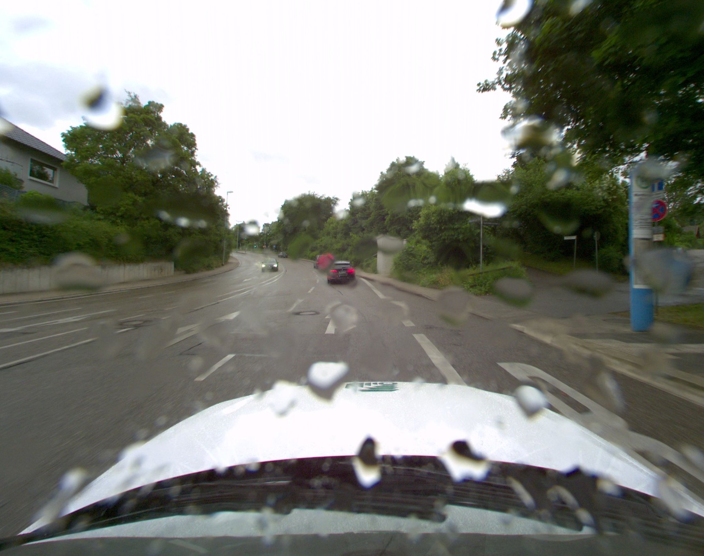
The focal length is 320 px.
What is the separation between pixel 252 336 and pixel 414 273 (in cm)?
1572

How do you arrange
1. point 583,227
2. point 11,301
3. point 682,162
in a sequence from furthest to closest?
point 583,227 → point 11,301 → point 682,162

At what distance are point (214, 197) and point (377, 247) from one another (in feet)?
51.8

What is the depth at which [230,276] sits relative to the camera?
95.1 feet

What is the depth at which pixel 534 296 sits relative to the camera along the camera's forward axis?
40.6ft

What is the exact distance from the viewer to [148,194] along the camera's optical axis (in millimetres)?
24697

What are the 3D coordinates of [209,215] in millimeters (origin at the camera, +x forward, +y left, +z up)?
(28774, 12550, 5510)

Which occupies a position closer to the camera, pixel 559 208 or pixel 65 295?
pixel 65 295

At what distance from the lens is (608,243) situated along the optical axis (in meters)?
23.9

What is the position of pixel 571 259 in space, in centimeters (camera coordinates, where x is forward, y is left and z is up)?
(2377, -1699, 142)

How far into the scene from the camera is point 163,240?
26330 millimetres

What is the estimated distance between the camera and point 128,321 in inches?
346

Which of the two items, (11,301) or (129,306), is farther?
(11,301)

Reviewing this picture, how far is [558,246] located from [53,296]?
33748 millimetres

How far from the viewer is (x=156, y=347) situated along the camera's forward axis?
20.3 ft

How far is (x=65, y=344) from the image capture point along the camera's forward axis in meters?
6.46

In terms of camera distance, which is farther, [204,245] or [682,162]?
[204,245]

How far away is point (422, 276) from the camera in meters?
19.7

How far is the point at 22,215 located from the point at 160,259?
442 inches

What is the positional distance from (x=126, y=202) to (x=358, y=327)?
74.9ft

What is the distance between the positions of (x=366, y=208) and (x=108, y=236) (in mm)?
39260

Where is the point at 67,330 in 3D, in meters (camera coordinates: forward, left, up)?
(7.82, 6.57, -1.19)

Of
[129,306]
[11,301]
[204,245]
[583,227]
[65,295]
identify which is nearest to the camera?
[129,306]
